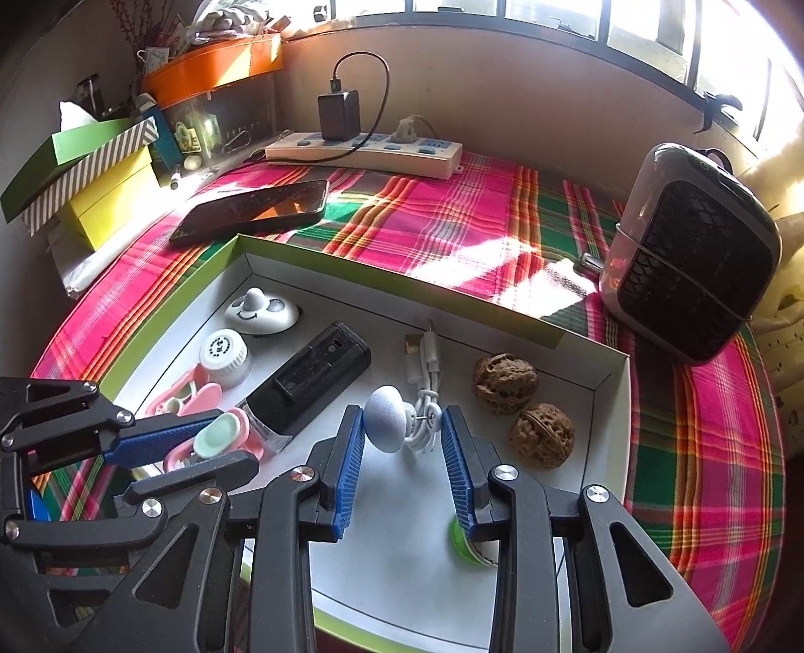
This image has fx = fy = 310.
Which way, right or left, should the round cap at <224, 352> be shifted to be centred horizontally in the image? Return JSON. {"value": "right"}
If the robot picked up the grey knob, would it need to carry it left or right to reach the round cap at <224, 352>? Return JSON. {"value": "left"}
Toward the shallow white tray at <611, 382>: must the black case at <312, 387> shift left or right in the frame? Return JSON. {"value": "right"}
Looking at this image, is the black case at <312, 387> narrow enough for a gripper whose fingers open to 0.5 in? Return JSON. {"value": false}
